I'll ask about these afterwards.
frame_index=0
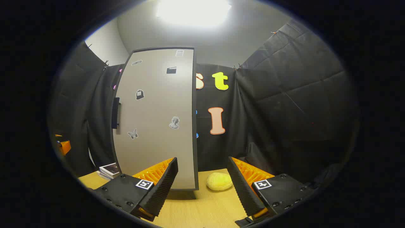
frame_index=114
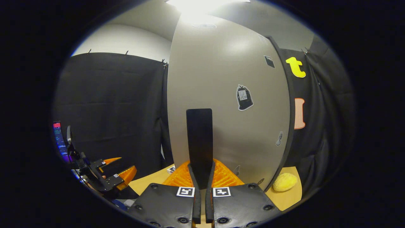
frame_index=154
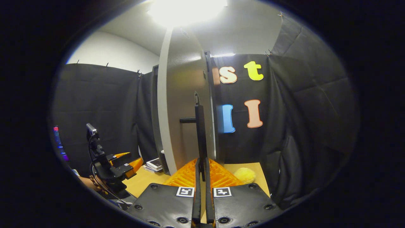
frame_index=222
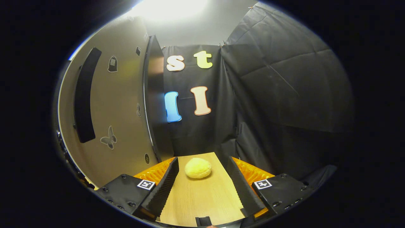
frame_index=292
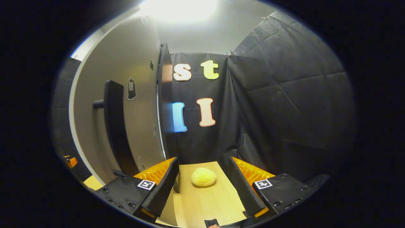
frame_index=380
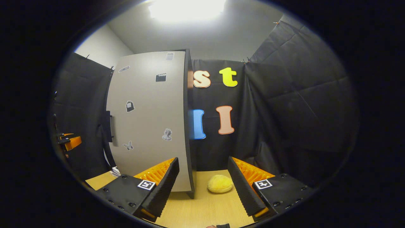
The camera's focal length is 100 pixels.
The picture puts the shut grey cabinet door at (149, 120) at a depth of 40.5 centimetres.
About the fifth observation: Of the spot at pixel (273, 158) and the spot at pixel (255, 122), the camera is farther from the spot at pixel (255, 122).
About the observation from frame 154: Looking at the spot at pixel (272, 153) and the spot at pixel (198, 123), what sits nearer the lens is the spot at pixel (198, 123).
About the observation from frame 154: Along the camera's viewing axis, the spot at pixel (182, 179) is 8.1 centimetres out.
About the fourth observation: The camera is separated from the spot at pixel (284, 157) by 49.4 centimetres.
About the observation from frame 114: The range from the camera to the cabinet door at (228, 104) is 17.3 centimetres.
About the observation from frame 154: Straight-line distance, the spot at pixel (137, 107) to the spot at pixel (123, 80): 60.7 centimetres.
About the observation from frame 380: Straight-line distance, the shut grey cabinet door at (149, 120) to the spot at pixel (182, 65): 34.2 centimetres.
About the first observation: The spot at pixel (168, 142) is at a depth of 38.7 centimetres.
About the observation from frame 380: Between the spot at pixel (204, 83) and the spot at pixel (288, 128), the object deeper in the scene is the spot at pixel (204, 83).
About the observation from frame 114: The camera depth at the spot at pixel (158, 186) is 6.2 centimetres.
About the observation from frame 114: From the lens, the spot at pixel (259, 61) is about 17.1 centimetres away.
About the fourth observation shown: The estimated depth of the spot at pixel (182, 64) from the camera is 97.9 centimetres.
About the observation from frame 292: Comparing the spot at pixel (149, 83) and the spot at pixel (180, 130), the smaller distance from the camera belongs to the spot at pixel (149, 83).
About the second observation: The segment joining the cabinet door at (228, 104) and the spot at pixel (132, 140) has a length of 116.9 centimetres.
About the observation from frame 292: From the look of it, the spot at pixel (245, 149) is 100.6 centimetres from the camera.
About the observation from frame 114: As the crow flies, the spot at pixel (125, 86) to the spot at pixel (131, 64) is 37.3 centimetres.
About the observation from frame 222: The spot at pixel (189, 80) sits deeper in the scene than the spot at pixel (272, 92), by 44.5 centimetres.
